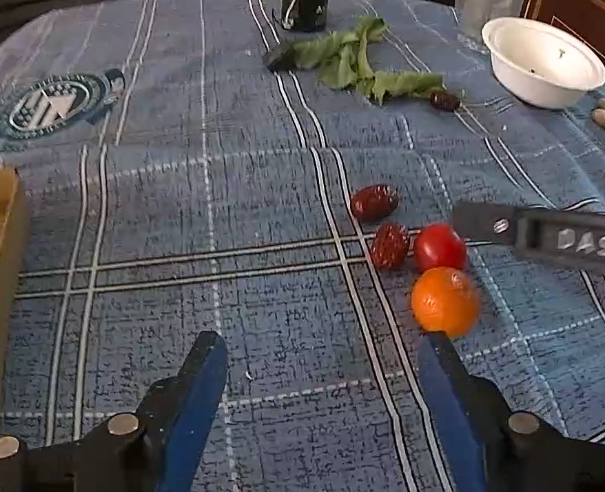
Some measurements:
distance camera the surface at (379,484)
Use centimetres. approx. 15.6 centimetres
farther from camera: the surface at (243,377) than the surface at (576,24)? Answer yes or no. no
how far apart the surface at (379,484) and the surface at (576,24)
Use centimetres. approx. 112.6 centimetres
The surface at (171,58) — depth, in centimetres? approx. 40.6 centimetres
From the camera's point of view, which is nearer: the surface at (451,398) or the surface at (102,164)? the surface at (451,398)
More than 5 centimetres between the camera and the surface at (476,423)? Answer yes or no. yes
